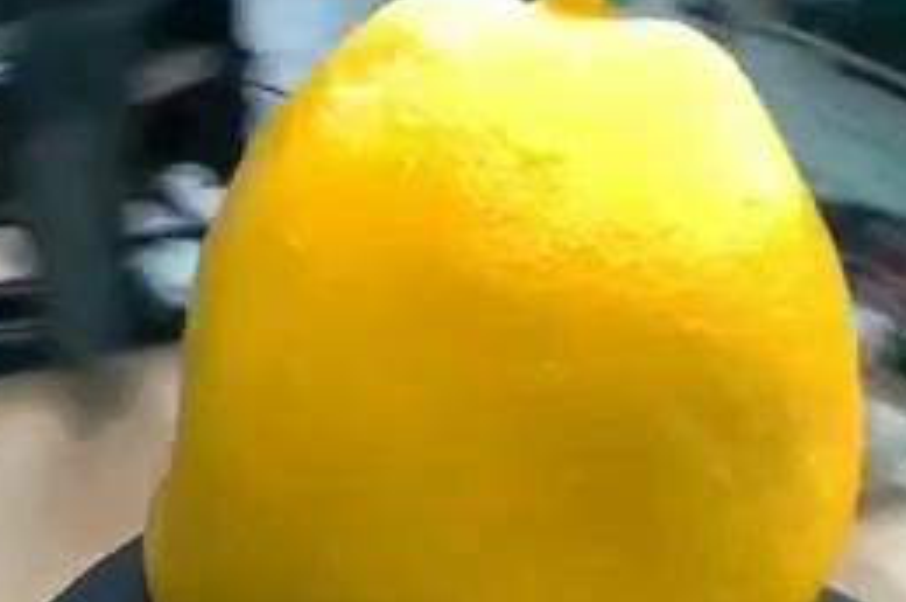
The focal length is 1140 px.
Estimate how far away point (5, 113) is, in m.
0.224
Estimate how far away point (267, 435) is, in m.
0.072
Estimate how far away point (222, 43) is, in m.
0.248
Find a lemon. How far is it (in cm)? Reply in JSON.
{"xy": [505, 432], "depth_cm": 6.9}
